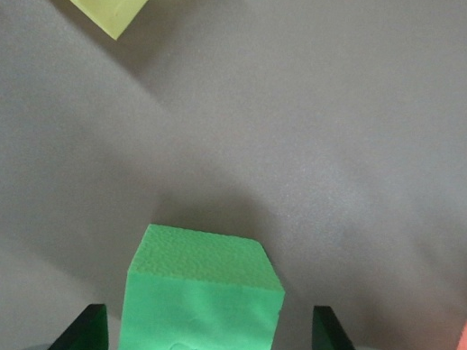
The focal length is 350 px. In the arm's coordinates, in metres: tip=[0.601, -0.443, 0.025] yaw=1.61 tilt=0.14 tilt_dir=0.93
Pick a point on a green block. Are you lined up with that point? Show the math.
Green block: pixel (197, 329)
Spot straight below the gripper: (209, 325)
Gap right in the image: about -0.005 m
Gap up in the image: about 0.015 m
Image right, in the arm's axes = (cos(yaw), sin(yaw)) = (cos(1.61), sin(1.61)) = (-0.039, 0.999)
Image up, in the arm's axes = (-sin(yaw), cos(yaw)) = (-0.999, -0.039)
Move = gap right * image right + gap up * image up = -0.005 * (-0.039, 0.999) + 0.015 * (-0.999, -0.039) = (-0.015, -0.006) m
New position = tip + move = (0.601, -0.443) + (-0.015, -0.006) = (0.586, -0.449) m
Distance to move = sqrt((-0.015)^2 + (-0.006)^2) = 0.016 m
Lined up (within 0.02 m)? 0.016 < 0.02, so yes
